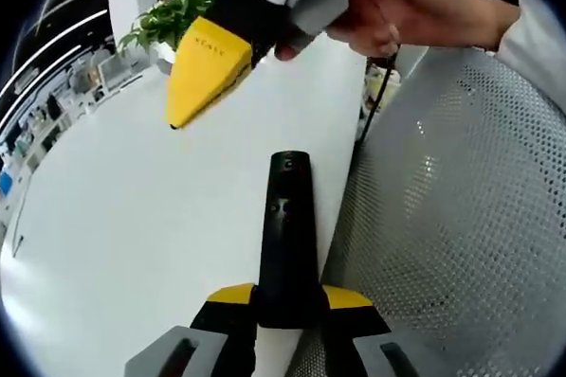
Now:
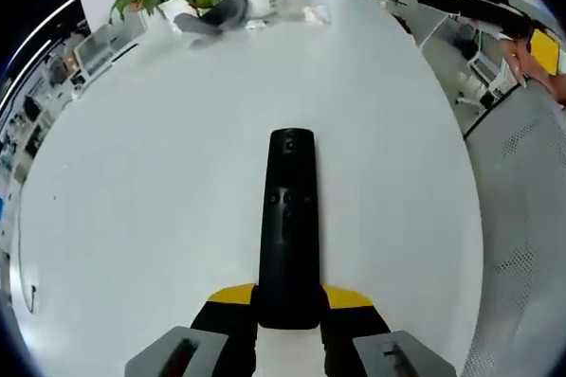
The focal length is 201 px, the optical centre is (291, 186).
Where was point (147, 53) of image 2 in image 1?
[142, 86]
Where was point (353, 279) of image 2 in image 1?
[152, 240]
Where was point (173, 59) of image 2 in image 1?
[151, 94]
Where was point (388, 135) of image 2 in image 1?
[241, 145]
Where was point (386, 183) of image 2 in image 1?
[211, 179]
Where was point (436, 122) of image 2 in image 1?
[316, 130]
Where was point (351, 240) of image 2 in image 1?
[164, 214]
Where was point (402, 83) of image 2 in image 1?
[301, 102]
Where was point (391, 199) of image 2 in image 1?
[207, 191]
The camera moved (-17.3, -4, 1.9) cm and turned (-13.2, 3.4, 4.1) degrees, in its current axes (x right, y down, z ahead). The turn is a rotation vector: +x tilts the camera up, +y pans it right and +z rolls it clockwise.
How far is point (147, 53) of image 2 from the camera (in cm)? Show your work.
In image 1: (142, 86)
Lens distortion: too large to triangulate
Depth by eye ≈ 33.7 cm
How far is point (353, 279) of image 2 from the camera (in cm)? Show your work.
In image 1: (152, 240)
Lens distortion: too large to triangulate
Depth by eye ≈ 12.4 cm
